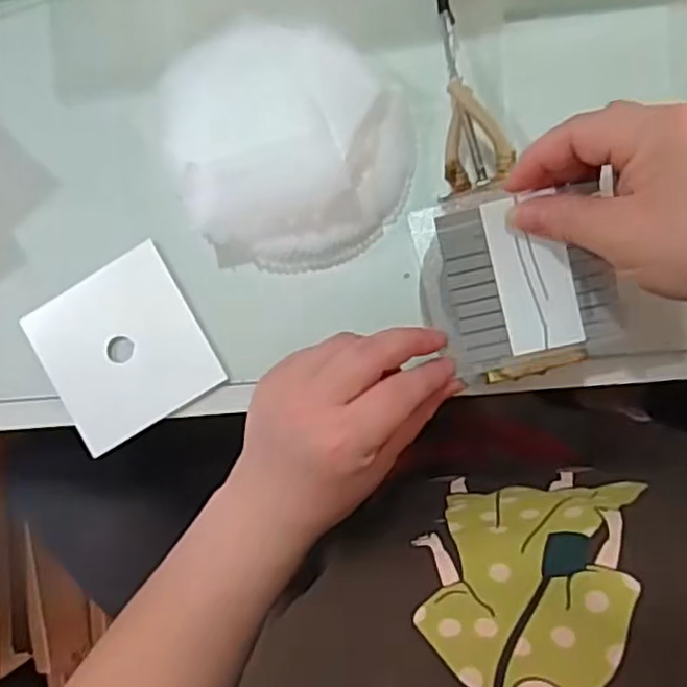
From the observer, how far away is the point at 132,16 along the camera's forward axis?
44.8 centimetres

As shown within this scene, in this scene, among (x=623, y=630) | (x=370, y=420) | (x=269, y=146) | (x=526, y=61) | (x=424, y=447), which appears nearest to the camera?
(x=623, y=630)

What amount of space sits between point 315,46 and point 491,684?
32.1 centimetres

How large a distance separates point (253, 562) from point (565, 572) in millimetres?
148

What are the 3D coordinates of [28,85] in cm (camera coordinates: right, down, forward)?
(-19.9, -16.3, 44.8)

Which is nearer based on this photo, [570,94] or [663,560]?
[663,560]

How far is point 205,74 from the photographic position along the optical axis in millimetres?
401

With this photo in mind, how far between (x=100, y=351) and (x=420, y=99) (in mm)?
240

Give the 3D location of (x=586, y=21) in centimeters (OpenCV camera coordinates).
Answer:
(13.9, -18.4, 41.4)

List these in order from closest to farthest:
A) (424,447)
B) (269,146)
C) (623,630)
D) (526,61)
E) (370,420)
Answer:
(623,630) < (370,420) < (269,146) < (526,61) < (424,447)

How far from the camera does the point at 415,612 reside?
0.281m

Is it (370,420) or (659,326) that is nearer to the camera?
(370,420)

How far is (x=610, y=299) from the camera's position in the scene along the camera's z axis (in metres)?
0.354

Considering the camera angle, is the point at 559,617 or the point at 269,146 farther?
the point at 269,146

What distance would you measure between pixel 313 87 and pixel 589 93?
157 mm

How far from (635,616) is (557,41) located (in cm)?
31.4

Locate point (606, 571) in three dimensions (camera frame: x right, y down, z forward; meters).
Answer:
(0.102, 0.089, 0.279)

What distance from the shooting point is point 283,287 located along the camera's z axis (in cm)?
42.7

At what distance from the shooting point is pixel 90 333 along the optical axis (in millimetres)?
432

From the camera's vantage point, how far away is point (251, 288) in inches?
16.87

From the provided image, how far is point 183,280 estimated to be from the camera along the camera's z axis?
0.428 metres

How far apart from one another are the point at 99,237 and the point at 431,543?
0.271 m

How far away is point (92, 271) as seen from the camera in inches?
17.24
